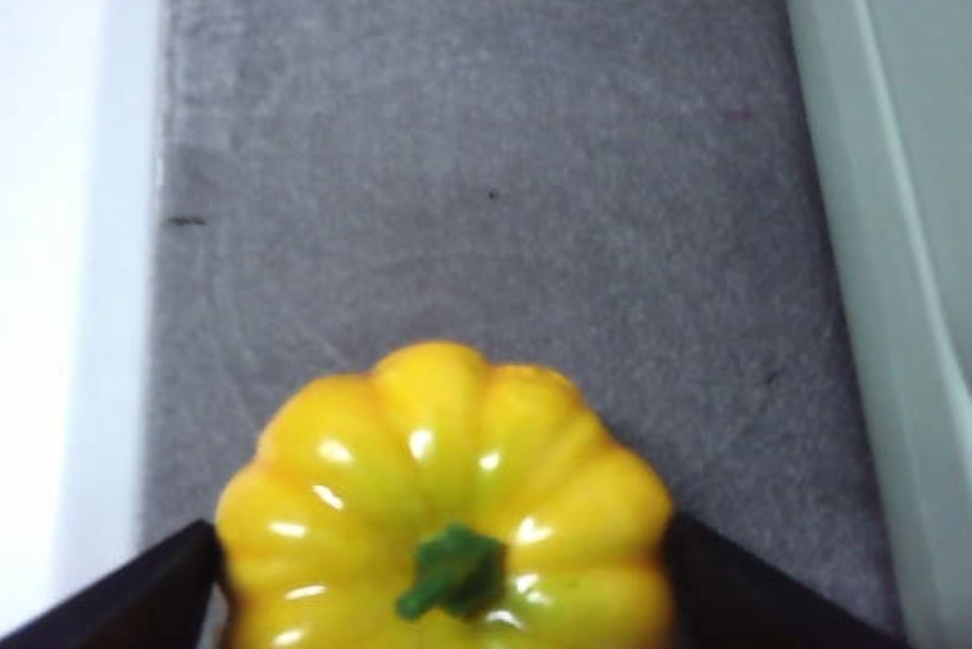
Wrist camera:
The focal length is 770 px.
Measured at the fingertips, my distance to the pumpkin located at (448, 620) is 1.9 cm.
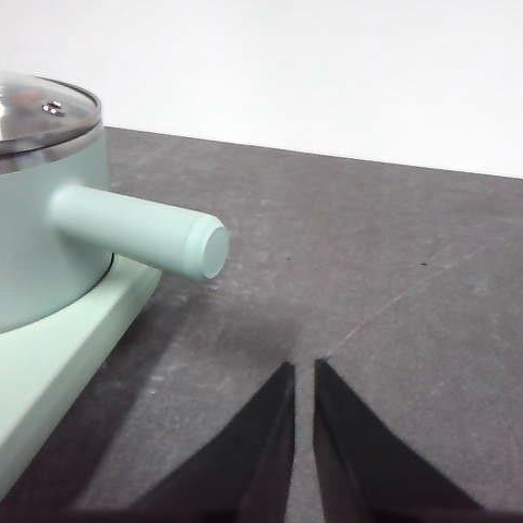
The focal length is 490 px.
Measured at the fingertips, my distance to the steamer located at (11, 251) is 17.5 cm.
